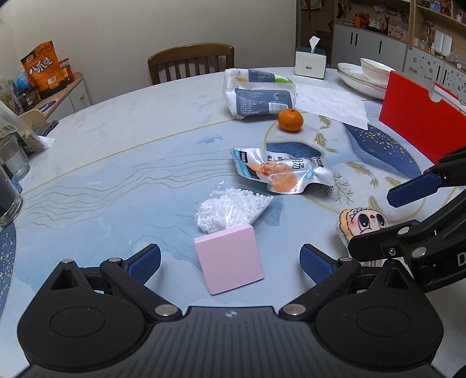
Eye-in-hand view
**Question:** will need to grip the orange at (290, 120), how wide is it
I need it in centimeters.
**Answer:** About 3.7 cm

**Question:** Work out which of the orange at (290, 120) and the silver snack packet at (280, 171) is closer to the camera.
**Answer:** The silver snack packet

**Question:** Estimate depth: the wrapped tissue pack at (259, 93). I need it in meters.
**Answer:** About 0.321 m

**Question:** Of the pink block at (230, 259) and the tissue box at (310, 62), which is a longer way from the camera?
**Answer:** The tissue box

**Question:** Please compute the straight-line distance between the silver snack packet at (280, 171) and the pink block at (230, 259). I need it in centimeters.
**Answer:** About 11.1 cm

